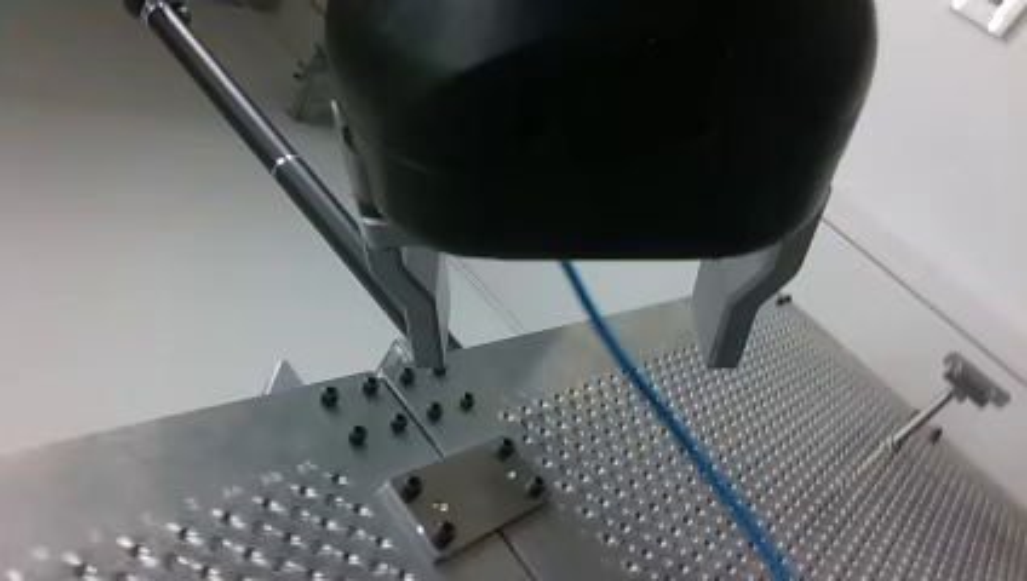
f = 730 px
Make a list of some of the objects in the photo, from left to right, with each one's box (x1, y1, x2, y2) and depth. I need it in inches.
- metal plate: [0, 378, 436, 579], 13.9 in
- black metal pole: [126, 0, 407, 334], 25.5 in
- metal plate: [385, 438, 550, 559], 15.6 in
- metal plate: [395, 303, 1027, 579], 27.8 in
- black bolt: [400, 477, 424, 504], 15.1 in
- black bolt: [431, 520, 455, 550], 14.6 in
- metal clamp: [887, 353, 1010, 450], 28.1 in

